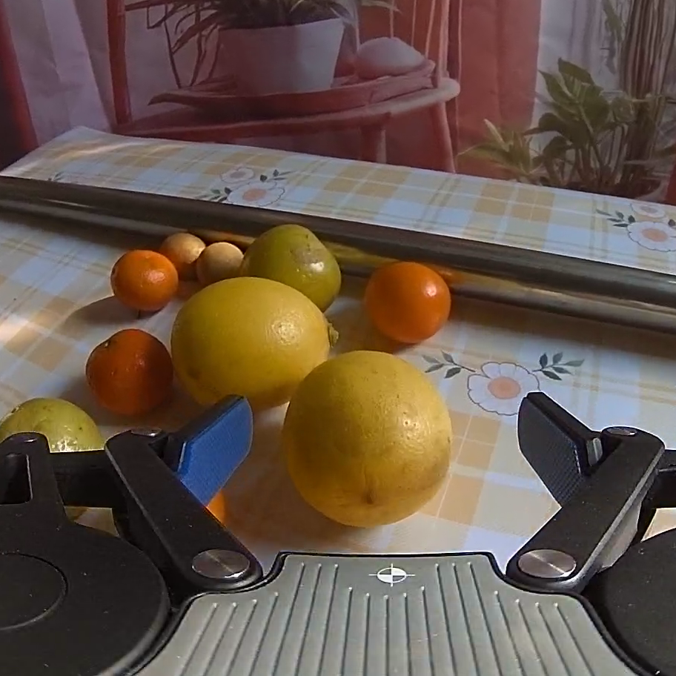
Q: Looking at the big yellow fruit at <367, 428>, how wide is it in centimeters?
A: Roughly 5.4 centimetres
Q: The big yellow fruit at <367, 428> to the long metal pole at <614, 293>, how far in centimeters?
A: Roughly 14.3 centimetres
Q: Do you think the big yellow fruit at <367, 428> or the long metal pole at <614, 293> is closer to the camera?
A: The big yellow fruit
